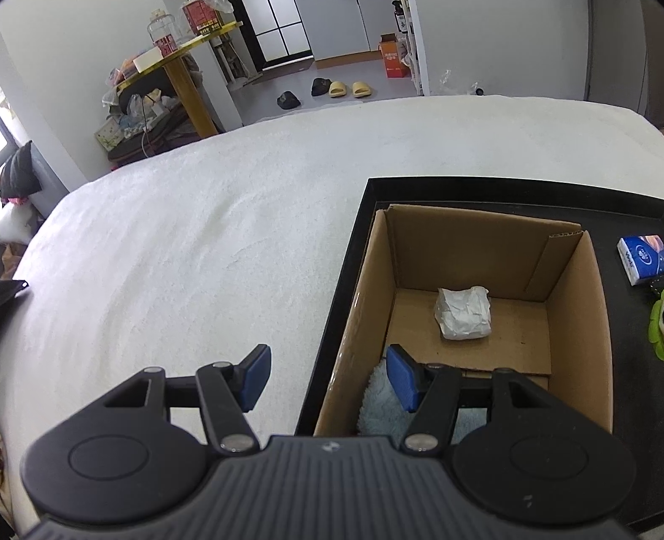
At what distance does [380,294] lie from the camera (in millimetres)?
208

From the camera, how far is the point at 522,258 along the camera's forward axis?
0.635ft

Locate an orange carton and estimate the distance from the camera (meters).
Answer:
(392, 56), 1.607 meters

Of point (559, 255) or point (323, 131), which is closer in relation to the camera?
point (559, 255)

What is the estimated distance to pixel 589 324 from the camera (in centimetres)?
13.9

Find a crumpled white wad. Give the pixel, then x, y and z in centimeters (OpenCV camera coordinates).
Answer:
[462, 313], at (9.2, 3.1, 20.6)

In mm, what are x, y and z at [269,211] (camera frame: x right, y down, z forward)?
(-84, -79, 412)

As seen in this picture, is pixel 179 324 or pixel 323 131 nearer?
pixel 179 324

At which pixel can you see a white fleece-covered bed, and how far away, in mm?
(186, 247), 416 mm

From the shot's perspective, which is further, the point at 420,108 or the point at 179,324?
the point at 420,108

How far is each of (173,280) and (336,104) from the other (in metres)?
1.564

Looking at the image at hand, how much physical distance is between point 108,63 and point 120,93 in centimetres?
18.9

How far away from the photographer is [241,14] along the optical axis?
2.134 meters

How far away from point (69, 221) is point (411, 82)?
6.175 feet

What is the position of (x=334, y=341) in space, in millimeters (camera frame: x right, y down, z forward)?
(2, 58, 250)

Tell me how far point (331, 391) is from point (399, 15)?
175.1cm

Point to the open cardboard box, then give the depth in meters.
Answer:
(582,315), 0.150 meters

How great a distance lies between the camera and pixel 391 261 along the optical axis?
0.775 feet

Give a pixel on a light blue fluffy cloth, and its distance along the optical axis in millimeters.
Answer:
(377, 404), 151 millimeters

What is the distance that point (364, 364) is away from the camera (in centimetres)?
18.4

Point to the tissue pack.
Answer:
(643, 259)

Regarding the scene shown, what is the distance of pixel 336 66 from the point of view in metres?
2.142

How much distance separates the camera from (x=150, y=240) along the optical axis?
1.504 ft
